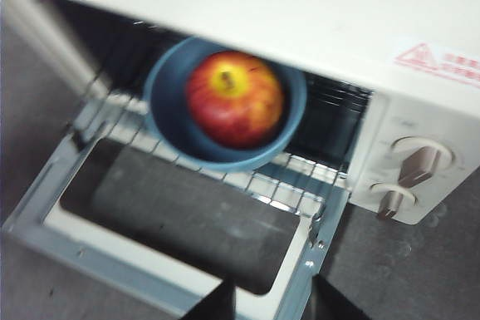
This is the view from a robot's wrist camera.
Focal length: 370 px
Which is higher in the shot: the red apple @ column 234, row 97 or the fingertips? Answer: the red apple @ column 234, row 97
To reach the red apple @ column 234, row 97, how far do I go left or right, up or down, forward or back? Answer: left: 1.1 inches / up: 1.6 inches / forward: 7.0 inches
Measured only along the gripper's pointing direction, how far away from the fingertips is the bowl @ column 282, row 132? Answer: 7.3 inches
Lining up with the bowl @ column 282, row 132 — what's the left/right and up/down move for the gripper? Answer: right: 0.3 inches / up: 0.6 inches
